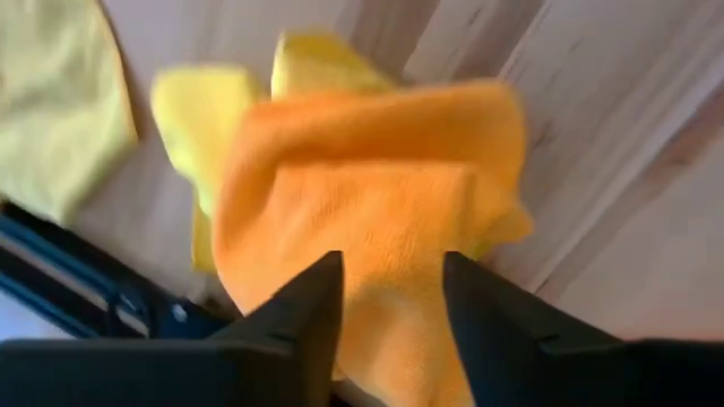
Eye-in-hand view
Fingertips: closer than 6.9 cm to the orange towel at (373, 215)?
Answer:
Yes
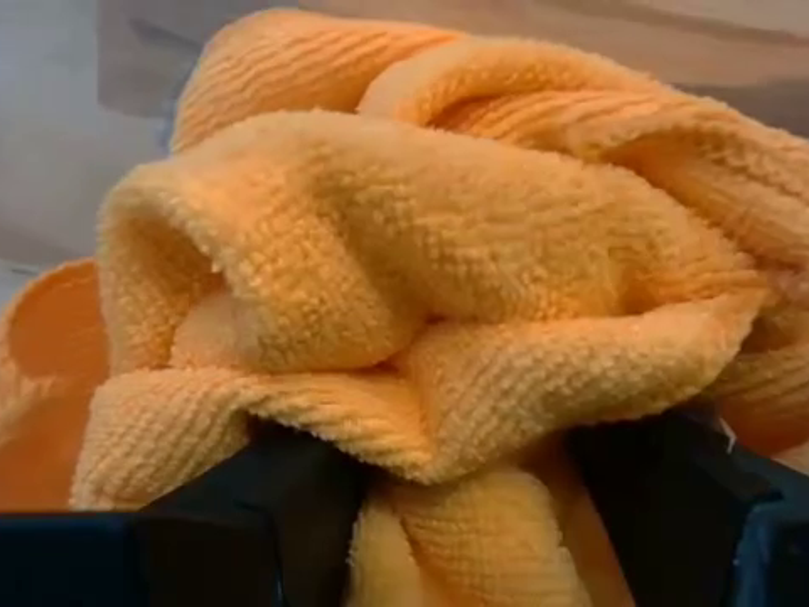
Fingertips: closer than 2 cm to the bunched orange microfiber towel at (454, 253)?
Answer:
No
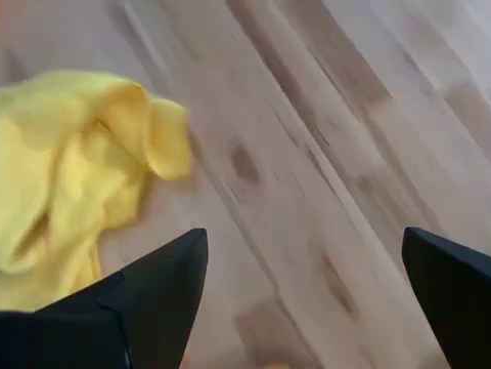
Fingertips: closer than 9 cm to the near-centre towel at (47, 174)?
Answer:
No
